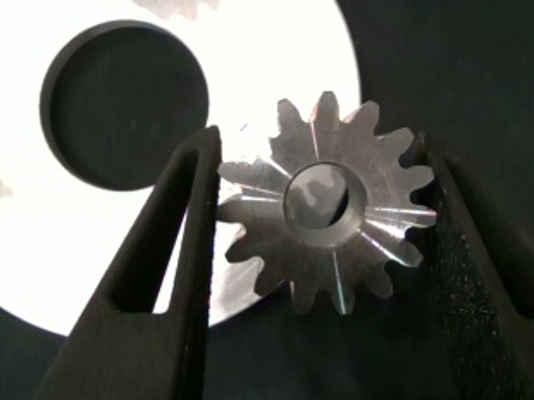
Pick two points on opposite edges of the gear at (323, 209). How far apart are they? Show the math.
Physical size ≈ 4.1 cm
Endpoints: (255, 285), (398, 129)
Apparent size = √((398 - 255)² + (285 - 129)²) = 212 px
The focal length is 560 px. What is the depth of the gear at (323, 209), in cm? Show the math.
Depth = focal length × physical size / apparent size = 560 × 4.1 / 212 = 10.8 cm
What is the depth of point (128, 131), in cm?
17.2
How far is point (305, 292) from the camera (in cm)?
10.9
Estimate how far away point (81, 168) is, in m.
0.17
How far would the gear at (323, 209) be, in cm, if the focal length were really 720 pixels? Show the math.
Depth = focal length × physical size / apparent size = 720 × 4.1 / 212 = 13.9 cm
